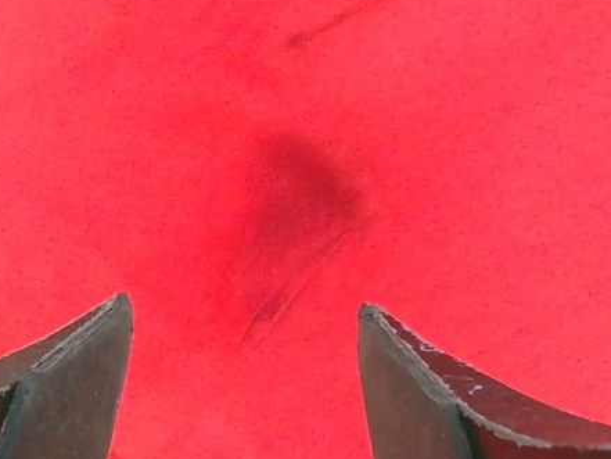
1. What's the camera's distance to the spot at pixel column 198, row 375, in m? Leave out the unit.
0.264
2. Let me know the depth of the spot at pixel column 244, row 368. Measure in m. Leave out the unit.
0.269
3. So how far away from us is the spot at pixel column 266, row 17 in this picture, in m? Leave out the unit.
0.264
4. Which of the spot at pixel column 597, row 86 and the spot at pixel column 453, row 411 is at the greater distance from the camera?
spot at pixel column 597, row 86
